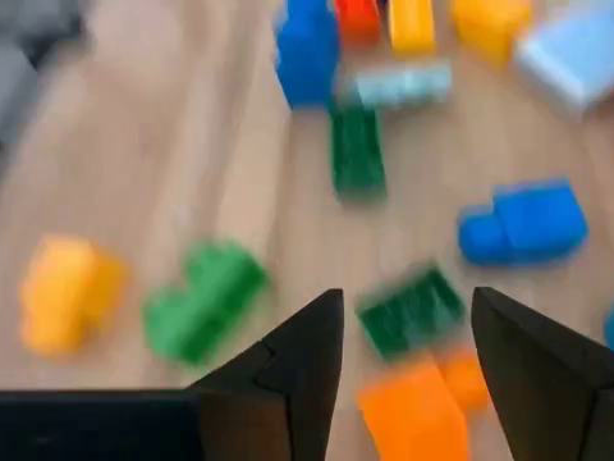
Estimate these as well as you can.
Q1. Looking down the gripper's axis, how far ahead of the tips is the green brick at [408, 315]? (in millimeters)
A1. 78 mm

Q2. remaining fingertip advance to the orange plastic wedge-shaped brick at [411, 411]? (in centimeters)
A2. 3.7 cm

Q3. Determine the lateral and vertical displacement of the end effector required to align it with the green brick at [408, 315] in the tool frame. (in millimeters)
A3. right by 9 mm and down by 52 mm

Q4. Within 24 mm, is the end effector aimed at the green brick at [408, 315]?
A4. no

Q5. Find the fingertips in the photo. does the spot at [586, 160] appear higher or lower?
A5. higher

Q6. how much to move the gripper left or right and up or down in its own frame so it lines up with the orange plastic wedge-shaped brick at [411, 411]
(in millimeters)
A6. right by 8 mm and down by 73 mm

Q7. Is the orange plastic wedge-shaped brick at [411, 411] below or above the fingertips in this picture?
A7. below

